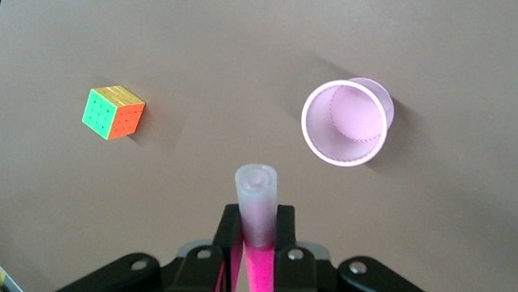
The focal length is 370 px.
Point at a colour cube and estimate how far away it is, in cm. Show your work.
Location: (112, 110)
Edges: (87, 104), (138, 121)
Size in pixels = sqrt((138 - 87)^2 + (121 - 104)^2) = 54 px
Actual size: about 8.1 cm
Distance from the camera = focal length * actual size / size in pixels = 370 * 8.1 / 54 = 55.5 cm
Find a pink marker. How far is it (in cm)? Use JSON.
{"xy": [256, 179], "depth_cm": 14.5}
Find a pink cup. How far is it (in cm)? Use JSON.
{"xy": [348, 114], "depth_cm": 47.1}
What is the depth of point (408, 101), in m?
0.444
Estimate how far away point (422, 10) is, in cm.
42.5
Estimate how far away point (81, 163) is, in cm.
68.2
